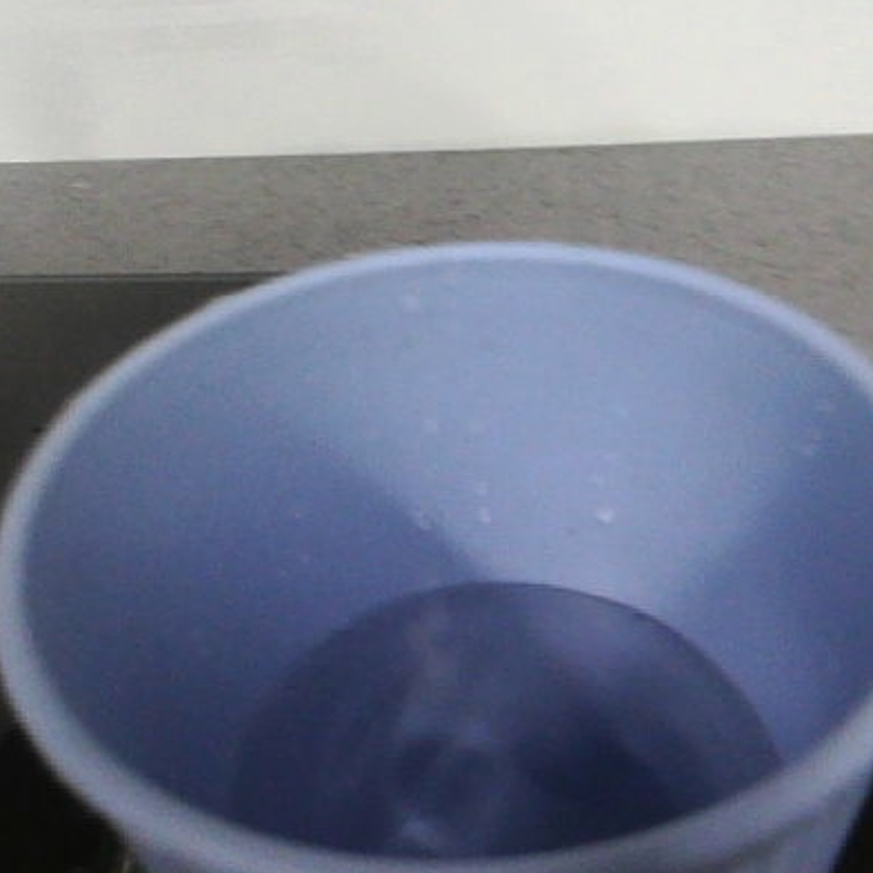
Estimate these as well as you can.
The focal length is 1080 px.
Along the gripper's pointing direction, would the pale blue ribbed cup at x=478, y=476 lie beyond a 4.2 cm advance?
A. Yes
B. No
B. No
